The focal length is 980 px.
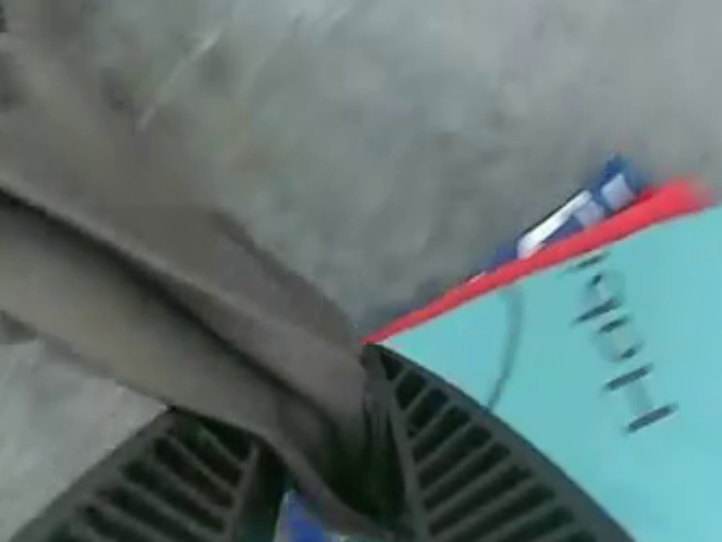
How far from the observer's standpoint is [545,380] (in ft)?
0.936

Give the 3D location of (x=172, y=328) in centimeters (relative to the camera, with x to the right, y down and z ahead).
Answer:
(-2.4, 0.7, 12.6)

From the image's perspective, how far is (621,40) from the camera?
0.340m

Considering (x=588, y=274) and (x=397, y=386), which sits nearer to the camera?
(x=397, y=386)

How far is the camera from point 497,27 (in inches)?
12.84

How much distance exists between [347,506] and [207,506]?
29mm

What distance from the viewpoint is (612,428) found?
289 millimetres

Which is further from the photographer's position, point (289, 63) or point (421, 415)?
point (289, 63)

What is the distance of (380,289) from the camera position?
321 mm

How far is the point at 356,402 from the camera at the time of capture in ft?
0.421

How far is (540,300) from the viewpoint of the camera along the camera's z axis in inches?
11.43

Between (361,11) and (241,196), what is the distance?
0.233 ft

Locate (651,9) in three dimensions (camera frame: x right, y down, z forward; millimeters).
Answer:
(104, -93, 343)

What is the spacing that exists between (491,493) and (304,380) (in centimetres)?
3.1

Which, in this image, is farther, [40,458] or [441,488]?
[40,458]

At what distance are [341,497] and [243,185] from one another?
0.189 meters

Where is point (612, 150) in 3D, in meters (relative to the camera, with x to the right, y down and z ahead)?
(0.089, -0.042, 0.342)

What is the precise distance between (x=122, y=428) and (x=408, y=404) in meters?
0.194

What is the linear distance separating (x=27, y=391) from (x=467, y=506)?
0.715ft

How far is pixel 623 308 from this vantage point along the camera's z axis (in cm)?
29.8

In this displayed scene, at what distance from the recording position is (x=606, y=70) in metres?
0.340
